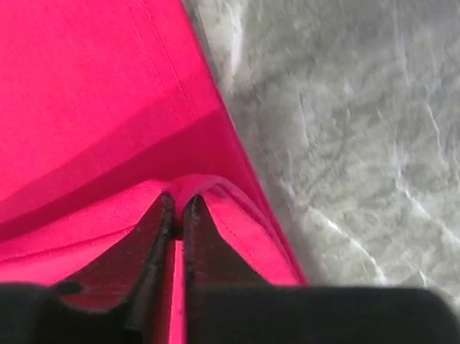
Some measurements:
What's the distance to the red cloth at (15, 92) from the camera position?
around 18.8cm
Check whether the red cloth at (15, 92) lies right of the TCP.
no
